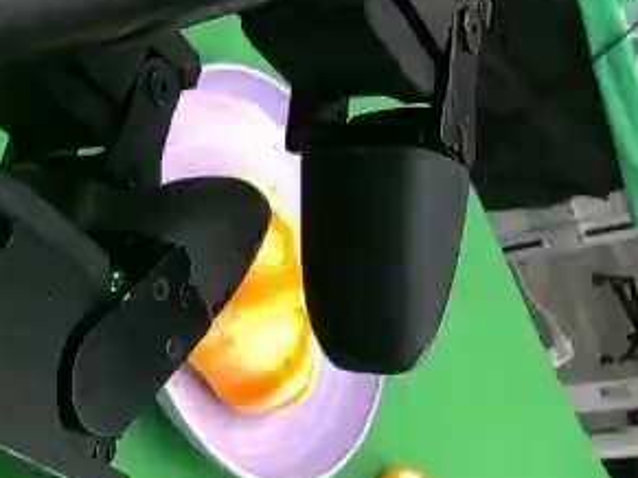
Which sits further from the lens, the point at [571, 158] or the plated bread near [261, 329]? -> The point at [571, 158] is farther.
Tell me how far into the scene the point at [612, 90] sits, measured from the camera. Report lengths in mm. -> Roughly 1039 millimeters.
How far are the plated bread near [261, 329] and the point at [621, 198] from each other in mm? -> Just about 890 millimeters.
